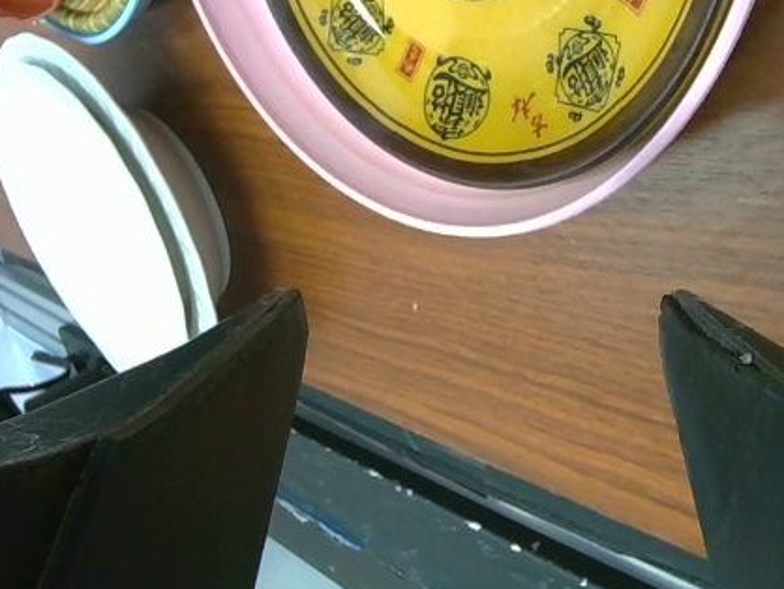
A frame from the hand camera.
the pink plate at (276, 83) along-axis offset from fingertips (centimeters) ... 10.9
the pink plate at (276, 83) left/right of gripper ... left
